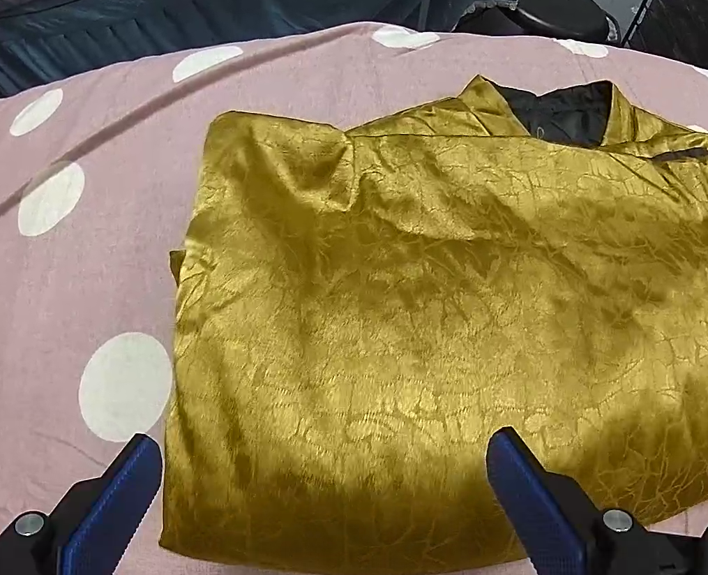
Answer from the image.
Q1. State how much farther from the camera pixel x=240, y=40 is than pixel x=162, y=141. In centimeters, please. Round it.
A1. Approximately 50 cm.

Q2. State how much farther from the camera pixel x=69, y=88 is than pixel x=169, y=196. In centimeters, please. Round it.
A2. Approximately 7 cm.

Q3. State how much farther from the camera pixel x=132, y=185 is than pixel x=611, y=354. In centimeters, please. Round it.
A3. Approximately 13 cm.

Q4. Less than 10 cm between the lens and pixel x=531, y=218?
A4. No

